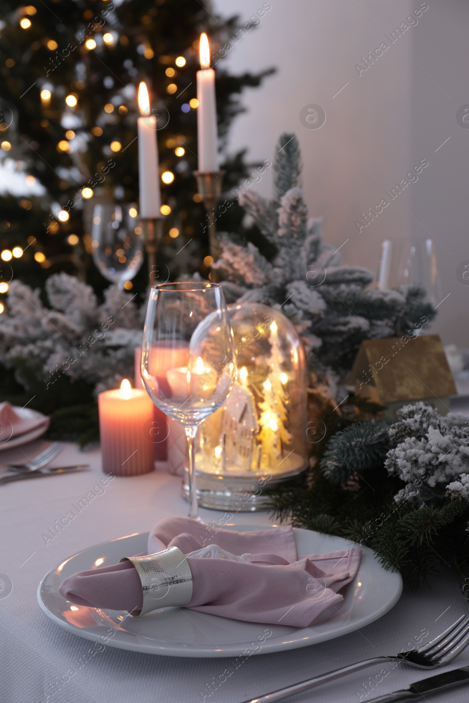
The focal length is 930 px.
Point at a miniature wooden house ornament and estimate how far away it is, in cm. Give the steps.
Pixel: (404, 373)
Edge pixels: (353, 368), (453, 380)
Size in the image = √((453 - 353)² + (380 - 368)²) = 101 px
Real size ≈ 11.4 cm
Depth = focal length · real size / size in the image = 930 · 11.4 / 101 = 105.0 cm
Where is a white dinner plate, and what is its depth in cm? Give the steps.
Pixel: (206, 626)
Edge pixels: (43, 609), (397, 598)
Size in the image = √((397 - 43)² + (609 - 598)²) = 354 px
Real size ≈ 26.0 cm
Depth = focal length · real size / size in the image = 930 · 26.0 / 354 = 68.3 cm
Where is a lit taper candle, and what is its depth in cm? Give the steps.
Pixel: (207, 111)
Edge pixels: (204, 32), (208, 170)
Size in the image = √((208 - 204)² + (170 - 32)²) = 138 px
Real size ≈ 16.9 cm
Depth = focal length · real size / size in the image = 930 · 16.9 / 138 = 113.9 cm
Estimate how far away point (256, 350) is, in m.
0.953
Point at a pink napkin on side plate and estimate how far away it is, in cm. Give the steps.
Pixel: (230, 581)
Edge pixels: (65, 578), (354, 574)
Size in the image = √((354 - 65)² + (578 - 574)²) = 289 px
Real size ≈ 21.7 cm
Depth = focal length · real size / size in the image = 930 · 21.7 / 289 = 69.8 cm
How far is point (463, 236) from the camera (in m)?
1.493
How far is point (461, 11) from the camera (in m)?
1.450
